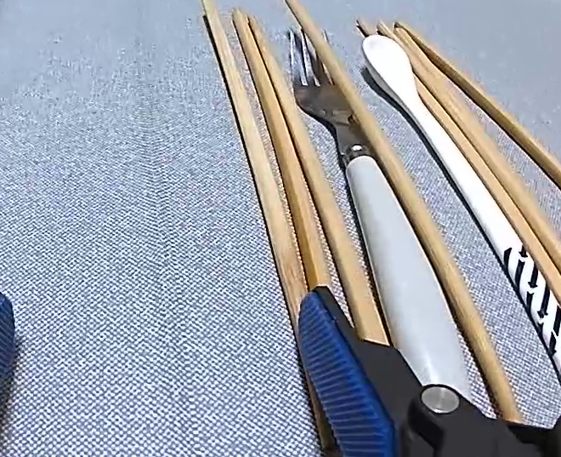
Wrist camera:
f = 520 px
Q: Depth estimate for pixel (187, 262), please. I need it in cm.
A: 14.6 centimeters
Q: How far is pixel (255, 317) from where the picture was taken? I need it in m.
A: 0.136 meters
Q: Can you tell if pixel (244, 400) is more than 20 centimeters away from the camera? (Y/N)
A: N
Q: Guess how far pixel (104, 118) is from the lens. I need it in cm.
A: 19.1 centimeters
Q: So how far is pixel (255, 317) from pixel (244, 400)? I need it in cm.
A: 2.5 centimeters
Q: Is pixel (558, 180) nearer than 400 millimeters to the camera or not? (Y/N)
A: Y
